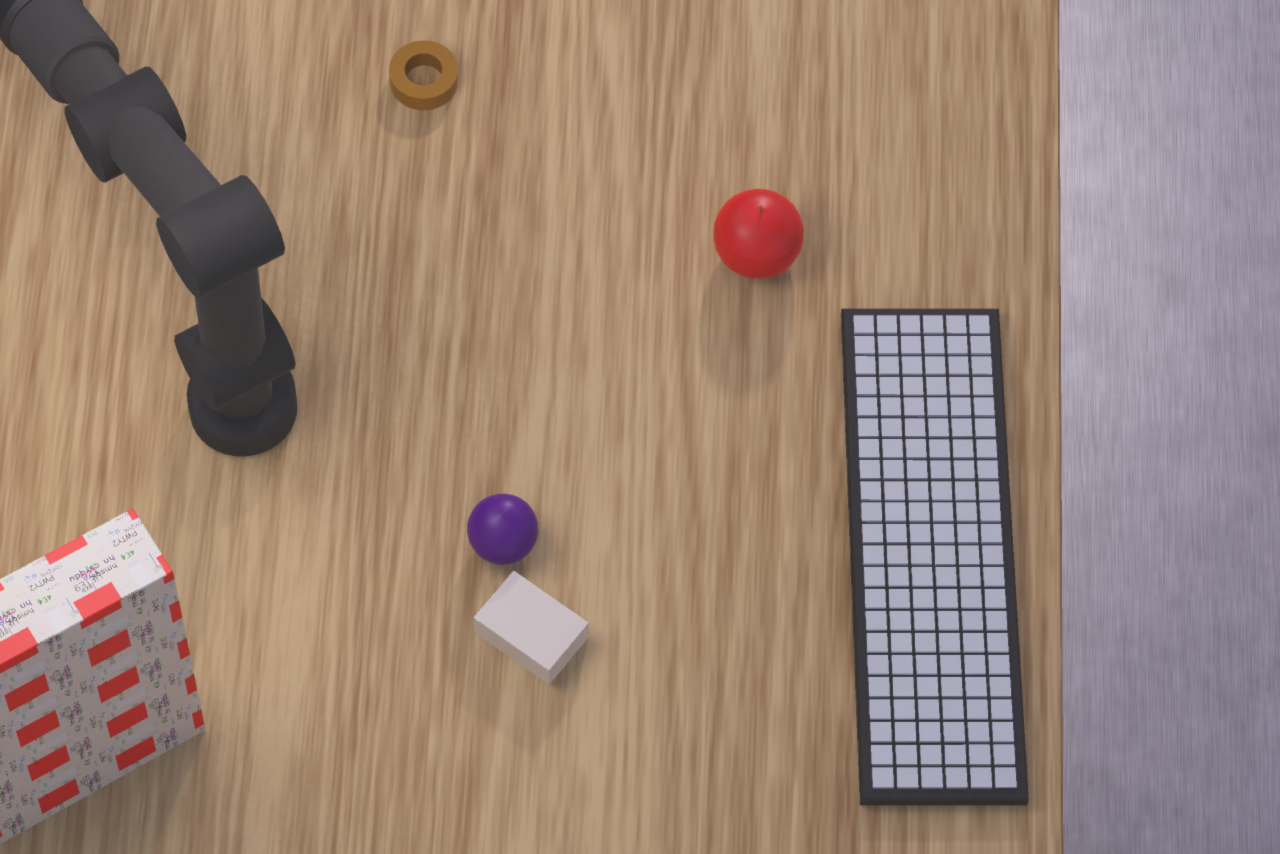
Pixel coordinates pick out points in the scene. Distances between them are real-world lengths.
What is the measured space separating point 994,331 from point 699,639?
366 millimetres

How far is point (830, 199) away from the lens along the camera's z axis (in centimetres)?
319.2

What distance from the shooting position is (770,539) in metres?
3.05

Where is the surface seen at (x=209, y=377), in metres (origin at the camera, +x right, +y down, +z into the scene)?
(-0.335, -0.039, 2.960)

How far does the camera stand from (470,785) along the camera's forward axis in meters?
2.94

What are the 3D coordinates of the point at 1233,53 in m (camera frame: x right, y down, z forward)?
(0.667, -0.420, 4.273)

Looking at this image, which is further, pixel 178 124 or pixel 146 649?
pixel 178 124

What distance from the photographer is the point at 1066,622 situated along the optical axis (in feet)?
12.95

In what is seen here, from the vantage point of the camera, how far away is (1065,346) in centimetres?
409.6

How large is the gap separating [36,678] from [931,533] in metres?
0.74

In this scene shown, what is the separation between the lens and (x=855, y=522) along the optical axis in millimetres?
3039

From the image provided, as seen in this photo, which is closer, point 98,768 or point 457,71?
point 98,768

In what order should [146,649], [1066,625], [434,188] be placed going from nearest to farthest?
[146,649] → [434,188] → [1066,625]

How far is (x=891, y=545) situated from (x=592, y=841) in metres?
0.34

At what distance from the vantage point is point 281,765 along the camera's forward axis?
294.8 centimetres

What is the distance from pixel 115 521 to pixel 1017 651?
2.406ft

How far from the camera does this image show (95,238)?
3159 mm
